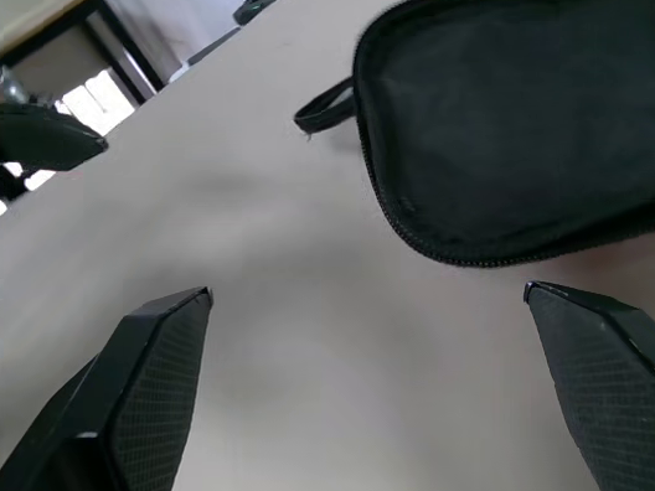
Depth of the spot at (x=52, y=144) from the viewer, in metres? Approximately 0.193 m.
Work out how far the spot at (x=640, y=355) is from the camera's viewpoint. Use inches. 2.7 in.
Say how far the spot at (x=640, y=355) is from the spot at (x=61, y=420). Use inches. Approximately 3.1 in.
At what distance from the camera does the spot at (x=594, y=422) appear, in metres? Depth: 0.080 m.
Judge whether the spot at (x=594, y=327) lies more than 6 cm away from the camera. Yes.
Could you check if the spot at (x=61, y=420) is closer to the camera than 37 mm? No.
